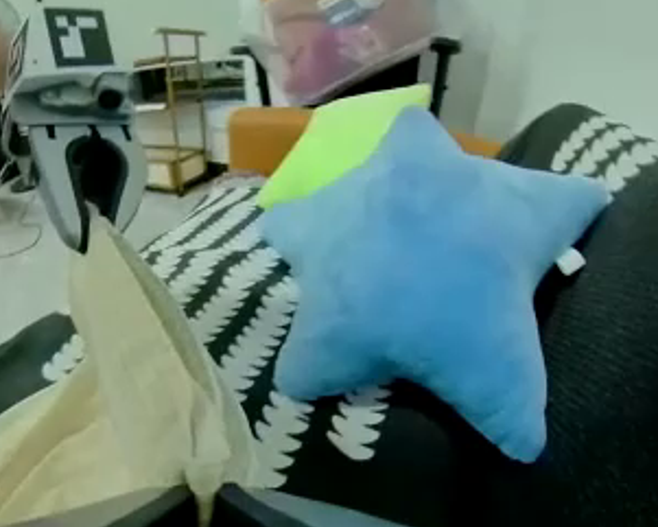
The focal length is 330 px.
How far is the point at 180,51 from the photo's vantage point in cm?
140.2

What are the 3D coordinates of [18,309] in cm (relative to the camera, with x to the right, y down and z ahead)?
(-102.1, 11.8, 78.3)

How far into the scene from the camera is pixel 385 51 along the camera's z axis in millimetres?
856

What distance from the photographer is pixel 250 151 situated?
0.720 m

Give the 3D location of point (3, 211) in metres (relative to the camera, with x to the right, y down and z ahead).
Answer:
(-1.852, -0.417, 1.357)

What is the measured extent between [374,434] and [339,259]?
153 mm

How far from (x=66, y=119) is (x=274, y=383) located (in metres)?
0.293

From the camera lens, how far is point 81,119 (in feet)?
0.670

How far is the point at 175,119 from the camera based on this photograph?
1.511 m

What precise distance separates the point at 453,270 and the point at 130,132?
27.4 cm

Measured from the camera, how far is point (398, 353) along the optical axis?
26.3 cm

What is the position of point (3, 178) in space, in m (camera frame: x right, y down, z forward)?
(-2.315, -0.785, 1.702)

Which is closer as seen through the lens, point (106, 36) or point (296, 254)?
point (106, 36)

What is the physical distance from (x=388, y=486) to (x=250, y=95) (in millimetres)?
1653

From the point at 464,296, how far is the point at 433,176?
0.100 metres

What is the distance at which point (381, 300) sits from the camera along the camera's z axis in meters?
0.264

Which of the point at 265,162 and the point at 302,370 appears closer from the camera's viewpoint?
the point at 302,370

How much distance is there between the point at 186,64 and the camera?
142.1 centimetres

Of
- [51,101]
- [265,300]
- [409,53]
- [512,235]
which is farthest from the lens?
[409,53]

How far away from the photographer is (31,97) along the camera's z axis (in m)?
0.172

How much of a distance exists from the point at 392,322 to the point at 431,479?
0.131 m

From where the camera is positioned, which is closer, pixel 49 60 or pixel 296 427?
pixel 49 60

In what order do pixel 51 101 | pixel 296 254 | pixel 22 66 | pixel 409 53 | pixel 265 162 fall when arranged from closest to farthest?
pixel 22 66 < pixel 51 101 < pixel 296 254 < pixel 265 162 < pixel 409 53
